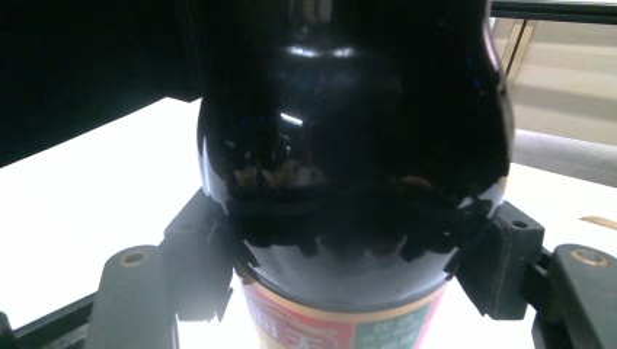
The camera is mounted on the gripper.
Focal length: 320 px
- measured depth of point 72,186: 308 mm.
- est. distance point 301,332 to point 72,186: 330 mm.
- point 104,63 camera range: 959 mm.
